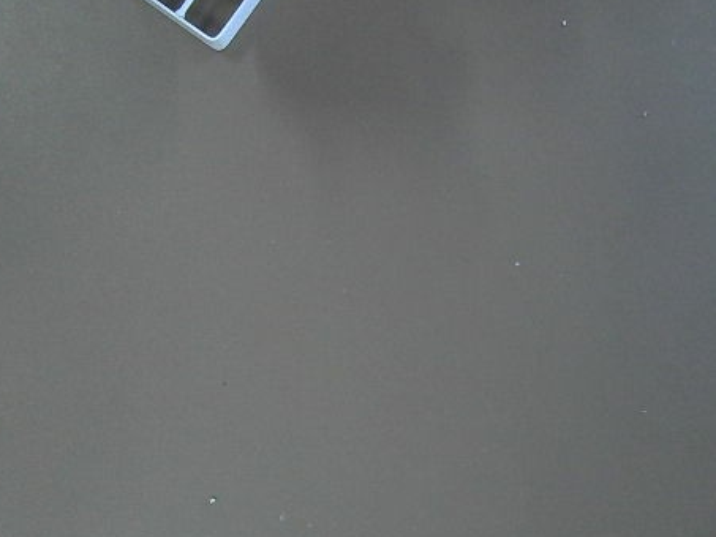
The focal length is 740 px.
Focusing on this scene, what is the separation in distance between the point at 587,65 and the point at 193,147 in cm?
21.9

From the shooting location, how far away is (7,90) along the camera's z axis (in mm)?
417

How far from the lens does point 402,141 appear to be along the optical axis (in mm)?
402

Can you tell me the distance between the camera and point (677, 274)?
0.388 meters

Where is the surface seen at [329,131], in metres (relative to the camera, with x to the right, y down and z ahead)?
(-0.015, -0.075, 0.405)

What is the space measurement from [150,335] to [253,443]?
80 mm

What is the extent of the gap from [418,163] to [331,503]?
188 mm

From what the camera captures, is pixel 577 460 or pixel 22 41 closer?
pixel 577 460

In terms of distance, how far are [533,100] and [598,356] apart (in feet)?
0.468

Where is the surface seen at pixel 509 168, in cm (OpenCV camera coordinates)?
(8.2, -5.4, 39.8)

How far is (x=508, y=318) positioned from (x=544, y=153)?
0.299 feet

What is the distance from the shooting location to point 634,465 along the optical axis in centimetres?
38.0

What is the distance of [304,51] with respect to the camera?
41.0 centimetres

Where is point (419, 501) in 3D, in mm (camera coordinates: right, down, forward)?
(33, 124, 385)

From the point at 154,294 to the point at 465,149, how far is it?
7.34 inches

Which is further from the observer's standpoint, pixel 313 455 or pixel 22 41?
pixel 22 41

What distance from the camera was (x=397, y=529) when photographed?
0.384 m

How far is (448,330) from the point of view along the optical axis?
0.392 m

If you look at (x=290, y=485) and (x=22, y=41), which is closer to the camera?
(x=290, y=485)

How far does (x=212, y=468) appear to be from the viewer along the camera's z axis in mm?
392

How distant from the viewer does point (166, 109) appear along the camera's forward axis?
1.350 feet
